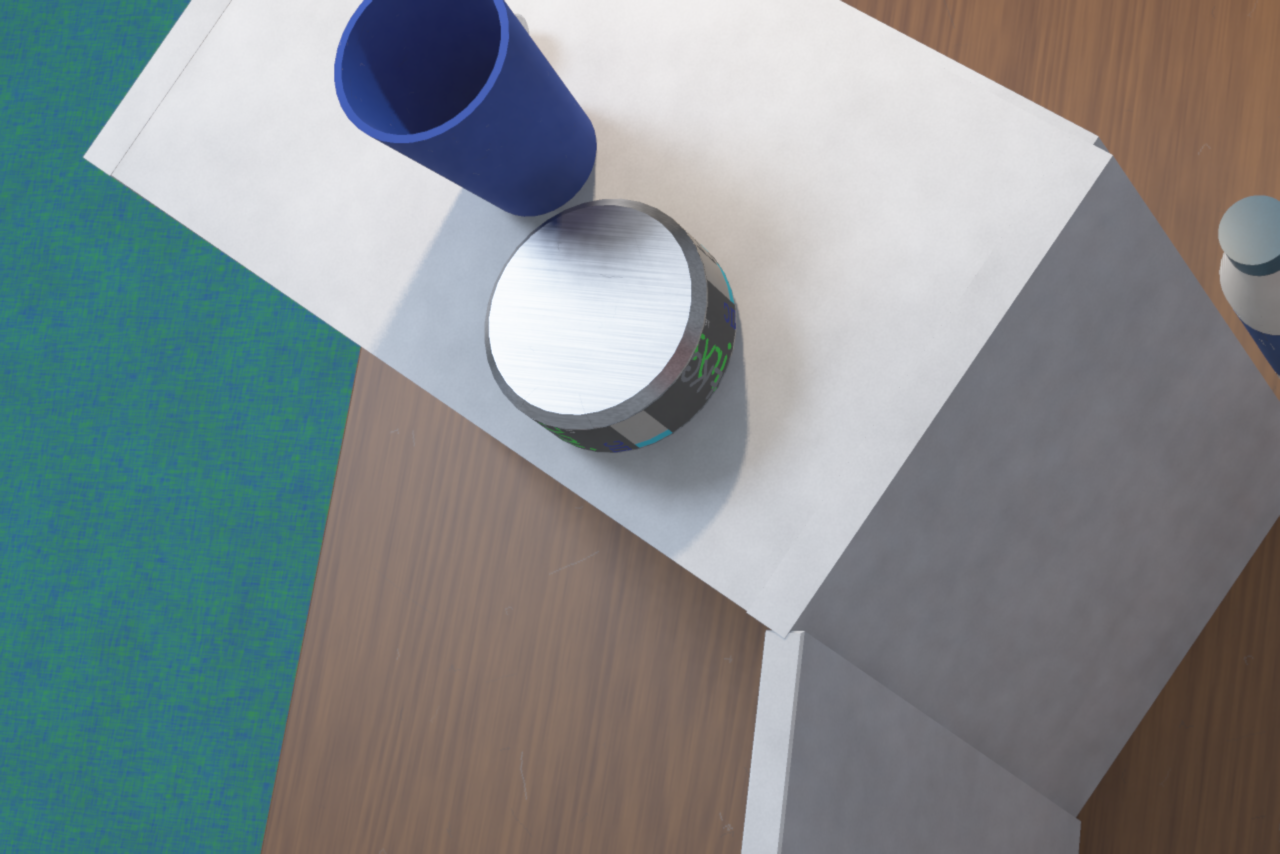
- Depth of the can located at (610,326) from the viewer? I need it in inches. No need to be exact.
= 38
- Depth of point (1203,403) from the viewer? I need it in inches. No need to be exact.
= 44
- Depth of the cup located at (438,75) from the viewer? I need it in inches. No need to be exact.
= 40
